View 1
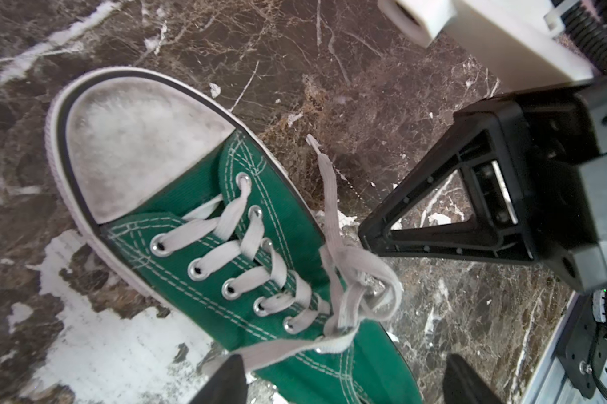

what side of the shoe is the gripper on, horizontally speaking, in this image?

Right.

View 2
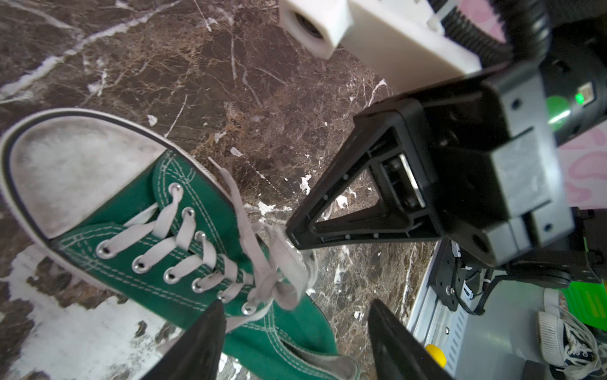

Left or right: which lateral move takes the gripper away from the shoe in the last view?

Right.

